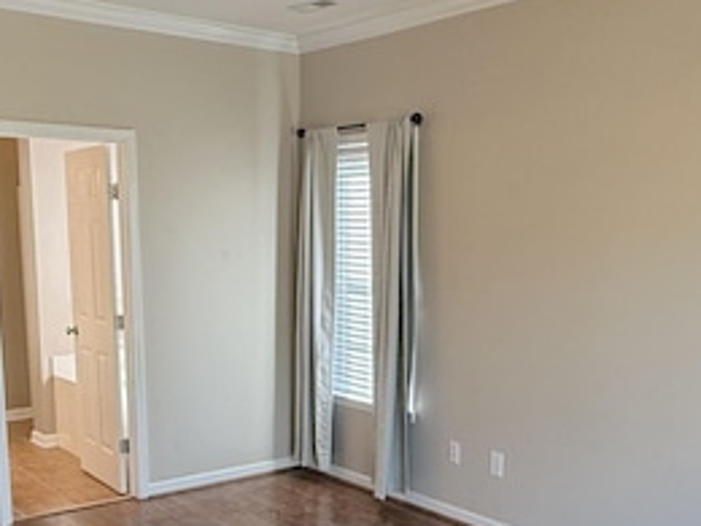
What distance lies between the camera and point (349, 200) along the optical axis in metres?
5.53

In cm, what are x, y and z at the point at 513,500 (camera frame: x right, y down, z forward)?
(88, 128, 447)

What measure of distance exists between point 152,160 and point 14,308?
2740 millimetres

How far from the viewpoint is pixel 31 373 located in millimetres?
7178

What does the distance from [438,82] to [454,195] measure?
632 millimetres

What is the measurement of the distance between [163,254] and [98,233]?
1.57ft

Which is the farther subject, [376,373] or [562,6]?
[376,373]

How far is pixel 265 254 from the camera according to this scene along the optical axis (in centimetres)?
584

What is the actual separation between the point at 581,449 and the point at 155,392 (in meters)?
2.66

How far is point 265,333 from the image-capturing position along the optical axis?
19.3ft

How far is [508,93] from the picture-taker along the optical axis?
4.48 metres

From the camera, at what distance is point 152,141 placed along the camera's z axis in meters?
5.33

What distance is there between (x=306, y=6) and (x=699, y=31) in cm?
221

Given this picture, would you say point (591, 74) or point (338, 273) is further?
point (338, 273)

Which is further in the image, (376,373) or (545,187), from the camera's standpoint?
(376,373)

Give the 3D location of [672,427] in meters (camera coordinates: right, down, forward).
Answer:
(1.44, 0.74, 3.71)

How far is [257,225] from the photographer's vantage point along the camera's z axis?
579 centimetres

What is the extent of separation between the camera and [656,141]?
3.79m

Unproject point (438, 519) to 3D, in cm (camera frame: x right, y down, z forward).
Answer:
(52, 150, 487)

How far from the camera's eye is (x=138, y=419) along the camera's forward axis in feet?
17.3

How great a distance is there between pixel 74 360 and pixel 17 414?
1533mm
